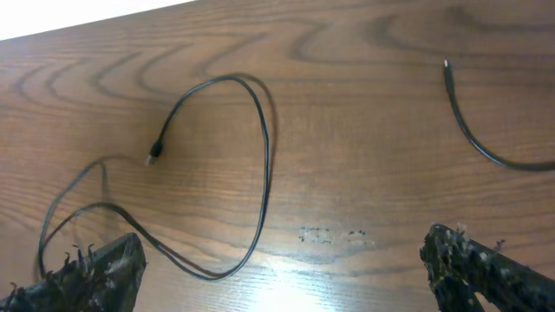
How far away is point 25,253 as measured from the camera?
470mm

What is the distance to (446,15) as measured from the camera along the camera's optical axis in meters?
0.286

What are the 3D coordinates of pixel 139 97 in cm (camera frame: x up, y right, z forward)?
(8.5, -20.1, 41.5)

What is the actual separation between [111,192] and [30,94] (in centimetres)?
26.9

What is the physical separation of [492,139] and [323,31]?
209 mm

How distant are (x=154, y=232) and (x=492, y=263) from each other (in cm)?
39.4

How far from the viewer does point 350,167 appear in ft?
1.002

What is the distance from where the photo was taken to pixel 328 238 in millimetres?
307

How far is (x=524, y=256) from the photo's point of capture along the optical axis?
0.817ft

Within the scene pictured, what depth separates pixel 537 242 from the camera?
0.809 ft

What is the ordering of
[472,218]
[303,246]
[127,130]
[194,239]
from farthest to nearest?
[127,130] → [194,239] → [303,246] → [472,218]

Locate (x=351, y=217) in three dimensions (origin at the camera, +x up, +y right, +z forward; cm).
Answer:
(-6.8, 8.2, 30.1)

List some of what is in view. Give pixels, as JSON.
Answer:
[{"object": "looped black cable", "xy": [266, 149]}]

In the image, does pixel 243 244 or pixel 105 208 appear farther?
pixel 105 208

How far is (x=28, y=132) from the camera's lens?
495 mm

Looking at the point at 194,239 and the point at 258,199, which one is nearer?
the point at 258,199

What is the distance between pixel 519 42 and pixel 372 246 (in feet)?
0.792

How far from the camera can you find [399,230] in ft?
0.932
